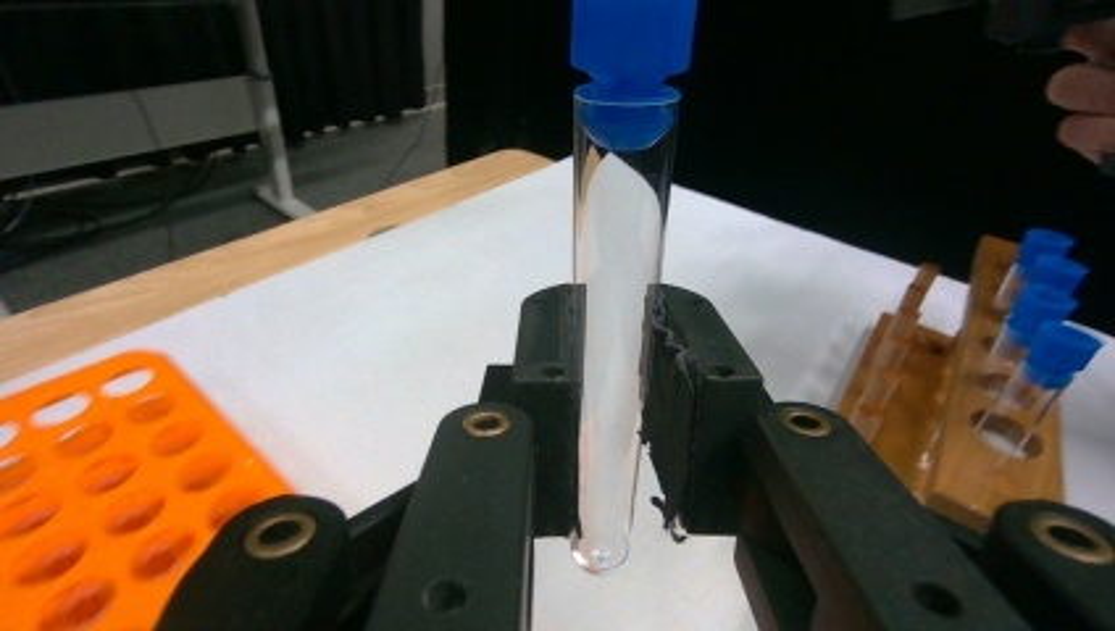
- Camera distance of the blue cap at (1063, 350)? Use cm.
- Maybe 18.1 cm.
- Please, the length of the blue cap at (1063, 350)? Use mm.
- It's about 22 mm long.
